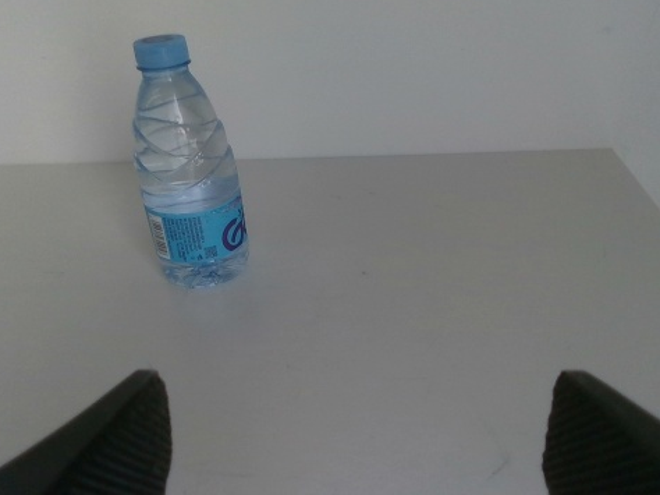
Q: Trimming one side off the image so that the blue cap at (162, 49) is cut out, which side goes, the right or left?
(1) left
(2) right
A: (1) left
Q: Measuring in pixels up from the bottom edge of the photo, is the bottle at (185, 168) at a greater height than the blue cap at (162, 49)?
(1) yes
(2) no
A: (2) no
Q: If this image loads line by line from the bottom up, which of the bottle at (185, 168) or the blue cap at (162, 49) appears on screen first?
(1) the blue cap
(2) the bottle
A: (2) the bottle
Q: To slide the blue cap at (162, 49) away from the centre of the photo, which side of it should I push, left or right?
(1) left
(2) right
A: (2) right
